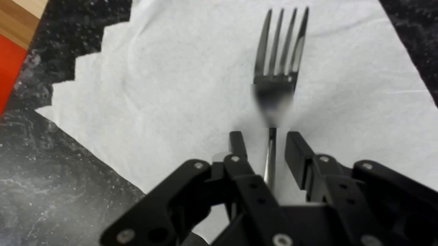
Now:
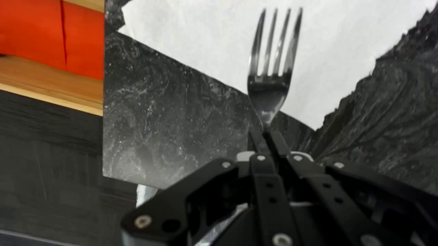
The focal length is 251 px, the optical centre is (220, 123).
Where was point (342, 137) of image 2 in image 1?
out of view
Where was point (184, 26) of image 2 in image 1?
[140, 136]
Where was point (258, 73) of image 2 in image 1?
moved
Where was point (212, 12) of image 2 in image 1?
[183, 133]
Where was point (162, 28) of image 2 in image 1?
[106, 127]
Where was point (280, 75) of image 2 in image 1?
moved
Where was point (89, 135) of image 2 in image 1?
out of view
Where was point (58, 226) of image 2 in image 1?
out of view
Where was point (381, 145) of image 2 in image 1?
out of view
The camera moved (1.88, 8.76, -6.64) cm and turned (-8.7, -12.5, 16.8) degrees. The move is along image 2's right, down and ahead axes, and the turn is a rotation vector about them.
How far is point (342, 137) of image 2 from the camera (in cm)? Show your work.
Match in image 1: out of view, so can't triangulate
Depth ≈ 31.4 cm
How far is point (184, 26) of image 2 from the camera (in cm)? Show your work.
Match in image 1: (140, 136)
Lens distortion: small
With the camera's turn undone = (140, 136) rotated by (8.7, 12.5, -16.8) degrees = (198, 112)
Parallax in y = 112 - 26 = 86 px
Pixels from centre = 112 - 123 = -11 px
Depth = (focal length · move down - pixels from centre · move ahead) / parallax = (251 · 8.76 - (-11) · (-6.64)) / 86 = (2198.76 - 73.04) / 86 = 2125.72 / 86 = 24.7 cm
